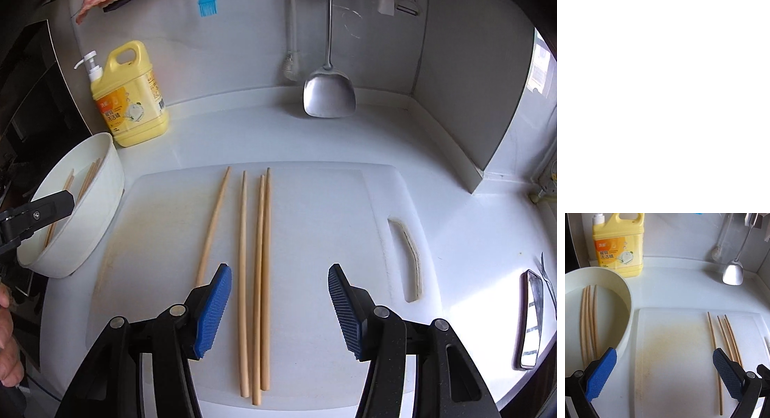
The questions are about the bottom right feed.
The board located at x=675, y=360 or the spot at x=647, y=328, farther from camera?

The farther one is the spot at x=647, y=328.

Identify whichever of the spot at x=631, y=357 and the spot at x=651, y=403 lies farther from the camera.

The spot at x=631, y=357 is farther.

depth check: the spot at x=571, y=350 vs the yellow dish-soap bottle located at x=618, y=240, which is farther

The yellow dish-soap bottle located at x=618, y=240 is deeper.

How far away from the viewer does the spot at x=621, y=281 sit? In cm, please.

Close to 24.2 centimetres.

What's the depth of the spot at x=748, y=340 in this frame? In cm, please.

Depth: 26.6 centimetres.

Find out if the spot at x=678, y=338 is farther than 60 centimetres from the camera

No.

